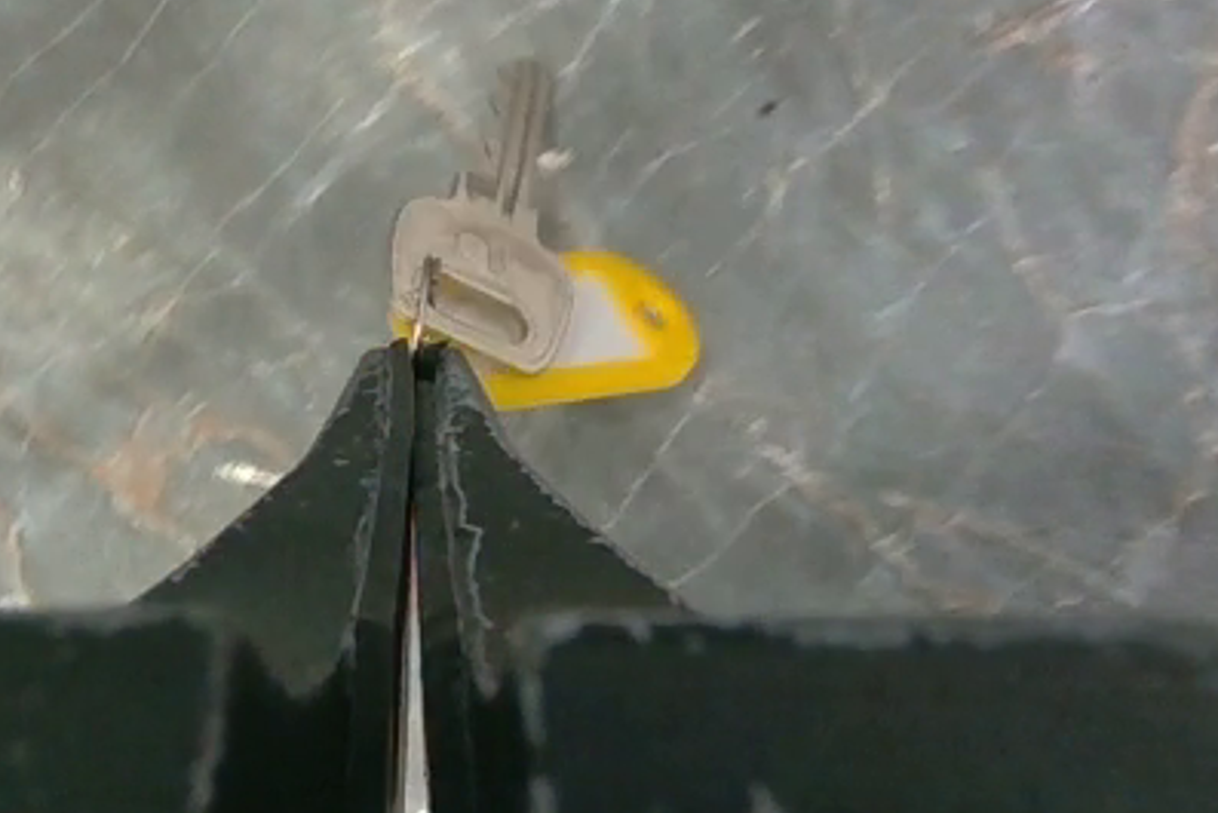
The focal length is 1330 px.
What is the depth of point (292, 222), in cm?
19.7
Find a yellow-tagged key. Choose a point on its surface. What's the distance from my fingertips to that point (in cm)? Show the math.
Where the fingertips would meet: at (415, 375), depth ≈ 15.0 cm
Yellow-tagged key: at (630, 342), depth ≈ 18.2 cm
Forward = object depth − fingertip depth = 18.2 − 15.0 = 3.2 cm
Right of the fingertips ≈ 2.9 cm
Down from the fingertips ≈ -0.1 cm
Distance = √(forward² + right² + down²) = √(3.2² + 2.9² + (-0.1)²) = 4.3 cm
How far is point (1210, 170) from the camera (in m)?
0.179
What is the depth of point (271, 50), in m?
0.199
